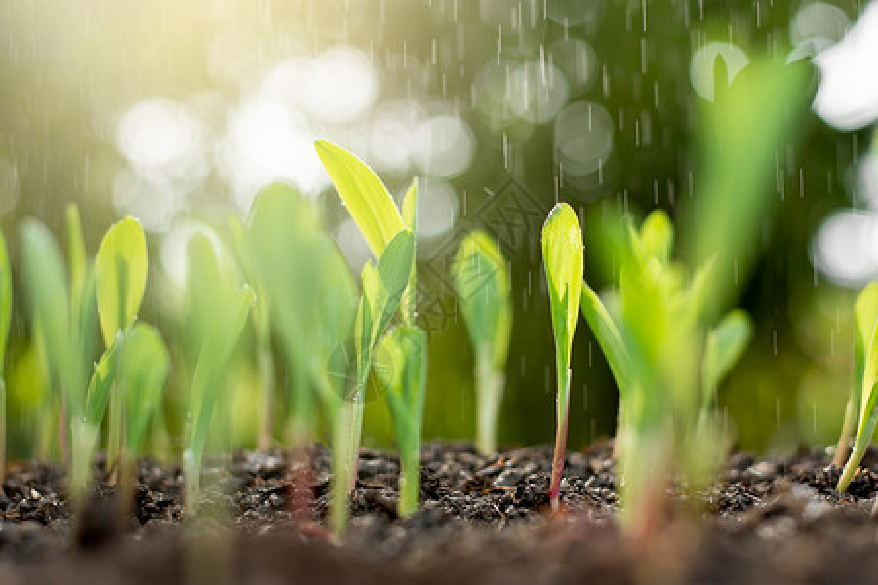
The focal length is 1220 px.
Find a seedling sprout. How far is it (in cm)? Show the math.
Position in the image: (562, 316)
Endpoints: (555, 507), (562, 203)
Size in pixels = √((562 - 555)² + (507 - 203)²) = 304 px
True size ≈ 6.2 cm
Distance = focal length · true size / size in pixels = 1220 · 6.2 / 304 = 24.9 cm
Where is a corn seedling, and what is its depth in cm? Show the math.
Position in the image: (373, 307)
Endpoints: (338, 533), (373, 174)
Size in pixels = √((373 - 338)² + (533 - 174)²) = 361 px
True size ≈ 7.3 cm
Distance = focal length · true size / size in pixels = 1220 · 7.3 / 361 = 24.7 cm
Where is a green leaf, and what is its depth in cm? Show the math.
Position in the image: (53, 309)
Endpoints: (32, 221), (77, 412)
Size in pixels = √((77 - 32)² + (412 - 221)²) = 196 px
True size ≈ 4.0 cm
Distance = focal length · true size / size in pixels = 1220 · 4.0 / 196 = 24.9 cm
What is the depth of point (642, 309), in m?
0.201
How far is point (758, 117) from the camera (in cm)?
19.1
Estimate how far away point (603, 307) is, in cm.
26.1
